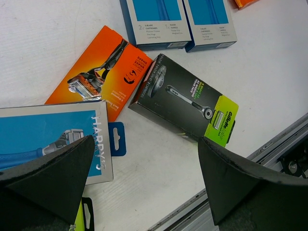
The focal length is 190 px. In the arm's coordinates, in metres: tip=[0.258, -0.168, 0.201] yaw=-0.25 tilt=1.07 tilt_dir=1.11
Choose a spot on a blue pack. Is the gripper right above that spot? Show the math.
Blue pack: at (48, 135)
Going straight down, the gripper lands at: (117, 141)
Offset right in the image ≈ -0.089 m
Offset up in the image ≈ 0.006 m
Image right, in the arm's axes = (cos(yaw), sin(yaw)) = (cos(-0.25), sin(-0.25)) = (0.969, -0.247)
Image up, in the arm's axes = (-sin(yaw), cos(yaw)) = (0.247, 0.969)
Move = offset right * image right + offset up * image up = -0.089 * (0.969, -0.247) + 0.006 * (0.247, 0.969) = (-0.085, 0.028) m
Goal = tip + move = (0.258, -0.168) + (-0.085, 0.028) = (0.173, -0.140) m
Distance to move = sqrt((-0.085)^2 + 0.028^2) = 0.089 m
Lined up (within 0.02 m)? 0.089 >= 0.02, so no
